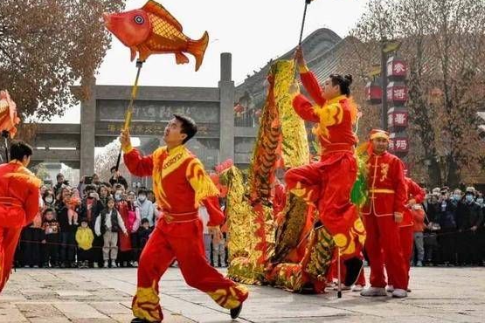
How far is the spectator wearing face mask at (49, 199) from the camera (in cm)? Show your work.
Edge pixels: (49, 189), (49, 207)
Actual size ≈ 34.3 cm
Size in pixels = 207 - 189 = 18 px
Focal length ≈ 920 px
Depth = focal length · actual size / size in pixels = 920 · 34.3 / 18 = 1753.1 cm
